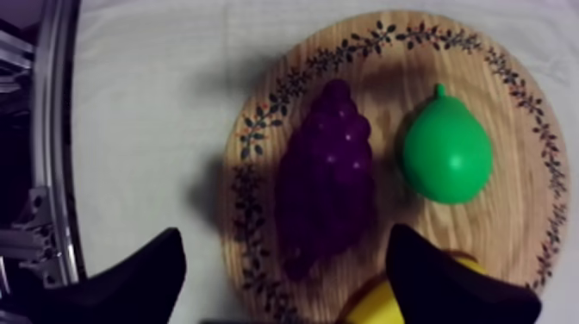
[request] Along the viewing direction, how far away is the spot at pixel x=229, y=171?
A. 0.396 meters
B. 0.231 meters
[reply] B
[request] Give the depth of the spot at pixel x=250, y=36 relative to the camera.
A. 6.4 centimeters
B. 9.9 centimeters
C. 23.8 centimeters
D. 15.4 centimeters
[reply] C
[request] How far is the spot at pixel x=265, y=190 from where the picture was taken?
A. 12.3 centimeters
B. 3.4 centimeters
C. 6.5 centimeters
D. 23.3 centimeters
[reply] D
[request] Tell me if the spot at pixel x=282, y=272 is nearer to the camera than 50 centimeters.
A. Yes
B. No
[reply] A
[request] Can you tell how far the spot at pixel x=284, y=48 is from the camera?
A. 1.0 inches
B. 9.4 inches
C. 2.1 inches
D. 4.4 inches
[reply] B
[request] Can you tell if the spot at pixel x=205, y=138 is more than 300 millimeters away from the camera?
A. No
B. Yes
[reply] A
